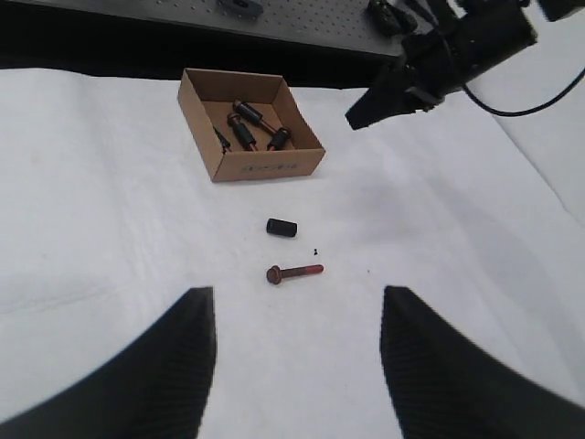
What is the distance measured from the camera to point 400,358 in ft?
0.333

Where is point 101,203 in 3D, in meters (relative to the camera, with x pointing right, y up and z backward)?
(-0.195, -0.004, -0.463)

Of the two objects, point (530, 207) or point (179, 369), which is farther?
point (530, 207)

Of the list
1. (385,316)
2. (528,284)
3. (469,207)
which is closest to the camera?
(385,316)

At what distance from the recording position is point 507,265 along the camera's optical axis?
670 mm

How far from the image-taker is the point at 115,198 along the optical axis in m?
0.473

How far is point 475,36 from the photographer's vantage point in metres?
0.381

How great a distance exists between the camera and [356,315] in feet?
1.656

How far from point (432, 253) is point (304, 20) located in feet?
1.438

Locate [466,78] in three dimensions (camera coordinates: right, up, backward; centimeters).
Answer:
(14.9, 10.5, -39.1)

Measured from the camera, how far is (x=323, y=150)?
0.581 m

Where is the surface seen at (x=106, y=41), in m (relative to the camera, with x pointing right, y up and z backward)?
(-0.241, 0.205, -0.589)

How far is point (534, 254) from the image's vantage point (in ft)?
2.343

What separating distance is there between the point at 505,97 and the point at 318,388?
2.452 ft

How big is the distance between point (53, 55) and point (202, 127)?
0.708 ft

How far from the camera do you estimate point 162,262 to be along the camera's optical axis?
45.0 cm

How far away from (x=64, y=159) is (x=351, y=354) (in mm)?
363

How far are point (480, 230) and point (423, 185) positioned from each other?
4.30 inches

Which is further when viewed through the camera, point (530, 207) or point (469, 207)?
point (530, 207)

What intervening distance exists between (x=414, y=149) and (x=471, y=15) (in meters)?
0.391

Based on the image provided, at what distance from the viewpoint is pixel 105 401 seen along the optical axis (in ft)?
0.224

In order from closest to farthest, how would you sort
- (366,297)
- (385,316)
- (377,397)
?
(385,316) → (377,397) → (366,297)

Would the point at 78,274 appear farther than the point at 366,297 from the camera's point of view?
No
